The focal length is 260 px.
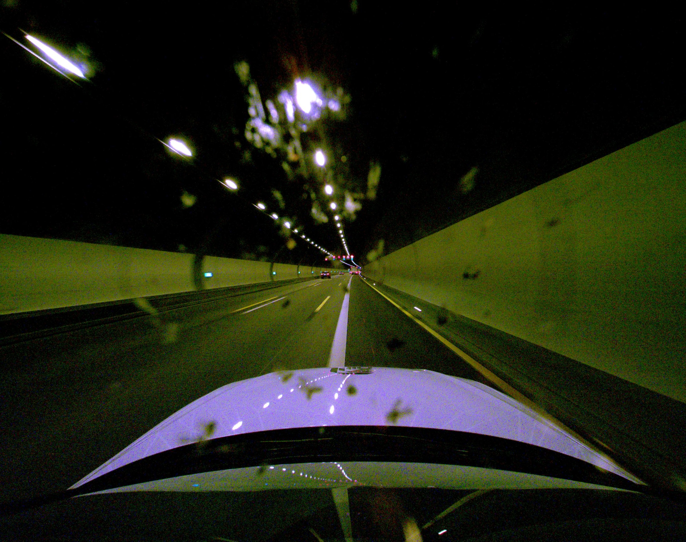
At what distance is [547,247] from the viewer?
4.88 metres

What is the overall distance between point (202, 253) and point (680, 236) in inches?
983

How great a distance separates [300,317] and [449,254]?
5.93 metres

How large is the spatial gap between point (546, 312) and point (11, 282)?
1738 centimetres

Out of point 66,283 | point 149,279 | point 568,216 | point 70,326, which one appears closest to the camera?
point 568,216

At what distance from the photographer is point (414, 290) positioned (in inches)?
572

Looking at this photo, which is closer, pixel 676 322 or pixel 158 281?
pixel 676 322

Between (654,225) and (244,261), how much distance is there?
106ft

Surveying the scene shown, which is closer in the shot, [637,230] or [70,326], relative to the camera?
[637,230]

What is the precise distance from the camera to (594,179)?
3811 millimetres

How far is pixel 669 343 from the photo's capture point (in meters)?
2.92

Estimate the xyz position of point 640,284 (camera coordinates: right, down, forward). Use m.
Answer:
(3.79, 0.19, 3.32)

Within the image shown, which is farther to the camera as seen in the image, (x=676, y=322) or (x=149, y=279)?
(x=149, y=279)

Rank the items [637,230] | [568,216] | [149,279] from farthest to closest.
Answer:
[149,279] → [568,216] → [637,230]

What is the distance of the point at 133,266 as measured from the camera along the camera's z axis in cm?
1535

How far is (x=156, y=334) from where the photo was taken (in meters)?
6.76

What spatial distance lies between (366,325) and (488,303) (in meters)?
3.26

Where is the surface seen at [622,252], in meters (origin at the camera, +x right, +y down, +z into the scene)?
(3.79, -0.23, 3.55)

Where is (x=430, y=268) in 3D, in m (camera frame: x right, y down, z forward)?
(3.89, -0.06, 12.12)

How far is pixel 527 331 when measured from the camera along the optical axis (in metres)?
5.12

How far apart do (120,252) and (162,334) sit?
11207 millimetres

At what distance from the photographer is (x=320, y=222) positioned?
3539 centimetres

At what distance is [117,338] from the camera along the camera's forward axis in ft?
21.2
